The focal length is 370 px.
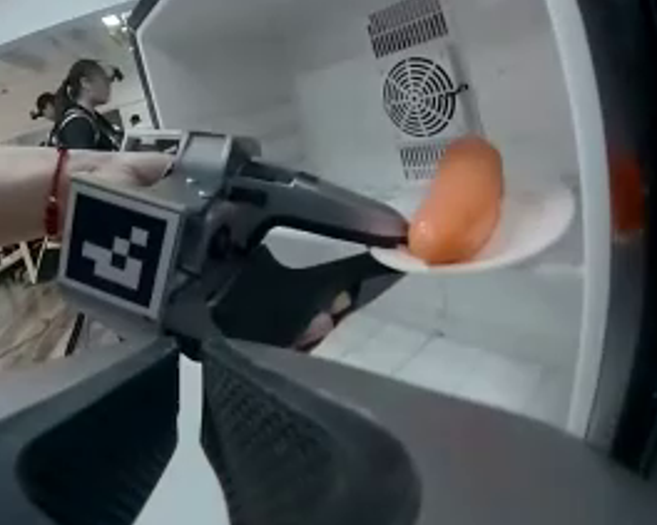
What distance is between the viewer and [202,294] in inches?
7.12

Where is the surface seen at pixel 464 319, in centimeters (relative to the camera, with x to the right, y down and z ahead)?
(15.2, 6.5, 45.4)

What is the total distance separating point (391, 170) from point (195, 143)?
289 millimetres

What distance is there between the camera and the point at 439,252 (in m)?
0.202

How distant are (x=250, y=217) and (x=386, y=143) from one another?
0.886 ft

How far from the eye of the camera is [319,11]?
0.375 metres

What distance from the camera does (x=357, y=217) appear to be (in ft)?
0.711

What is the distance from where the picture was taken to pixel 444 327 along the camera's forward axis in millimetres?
465

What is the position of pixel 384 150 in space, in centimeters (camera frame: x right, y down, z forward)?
(6.8, -12.4, 43.9)

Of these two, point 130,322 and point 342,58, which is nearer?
point 130,322

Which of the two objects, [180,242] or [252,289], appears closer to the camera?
[180,242]

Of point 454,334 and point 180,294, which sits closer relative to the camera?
point 180,294

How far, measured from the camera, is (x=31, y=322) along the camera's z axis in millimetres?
2312

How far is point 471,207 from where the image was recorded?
0.213 m

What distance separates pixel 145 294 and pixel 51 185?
0.089 meters

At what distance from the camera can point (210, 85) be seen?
390mm

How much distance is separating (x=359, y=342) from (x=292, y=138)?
0.266m
